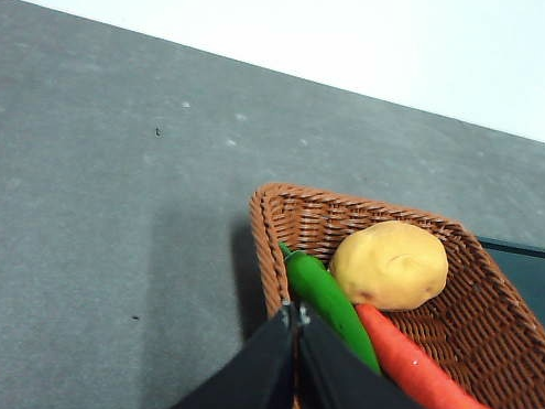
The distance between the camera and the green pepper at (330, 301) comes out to 32 cm.
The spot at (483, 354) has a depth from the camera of 34 cm.
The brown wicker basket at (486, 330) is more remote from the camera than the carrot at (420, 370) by 6 cm.
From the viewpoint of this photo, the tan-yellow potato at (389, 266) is 33 cm away.
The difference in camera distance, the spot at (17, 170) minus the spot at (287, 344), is 29 cm.
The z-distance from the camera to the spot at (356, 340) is 30 cm.
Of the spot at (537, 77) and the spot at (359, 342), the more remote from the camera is the spot at (537, 77).
